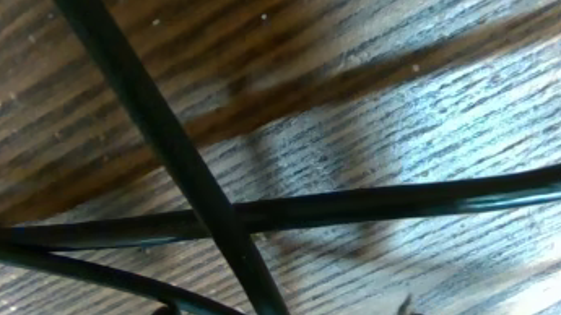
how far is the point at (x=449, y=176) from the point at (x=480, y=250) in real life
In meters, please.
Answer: around 0.022m
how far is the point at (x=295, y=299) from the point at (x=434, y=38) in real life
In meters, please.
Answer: around 0.062m
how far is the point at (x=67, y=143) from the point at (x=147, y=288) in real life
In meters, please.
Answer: around 0.035m
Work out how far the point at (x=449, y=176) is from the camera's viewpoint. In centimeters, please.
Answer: around 9.5cm
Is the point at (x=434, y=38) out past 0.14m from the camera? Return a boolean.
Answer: false
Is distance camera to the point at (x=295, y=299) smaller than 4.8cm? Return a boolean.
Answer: false
